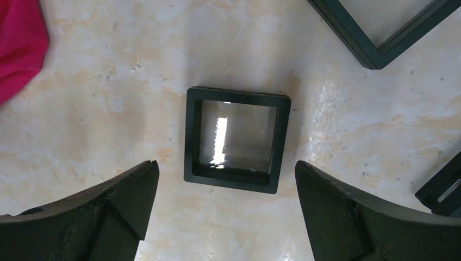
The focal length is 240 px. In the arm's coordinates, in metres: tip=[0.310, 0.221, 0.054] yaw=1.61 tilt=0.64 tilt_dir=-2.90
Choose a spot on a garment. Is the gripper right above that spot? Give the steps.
Garment: pixel (23, 28)
Where the gripper would land: (232, 147)
Error right in the image ≈ -0.145 m
Error up in the image ≈ 0.085 m
Image right, in the arm's axes = (cos(yaw), sin(yaw)) = (cos(1.61), sin(1.61)) = (-0.039, 0.999)
Image up, in the arm's axes = (-sin(yaw), cos(yaw)) = (-0.999, -0.039)
Move = error right · image right + error up · image up = -0.145 · (-0.039, 0.999) + 0.085 · (-0.999, -0.039) = (-0.079, -0.148) m
New position = tip + move = (0.310, 0.221) + (-0.079, -0.148) = (0.231, 0.073) m
Length of the move = √((-0.079)² + (-0.148)²) = 0.168 m
Lined up (within 0.02 m)? 0.168 ≥ 0.02, so no
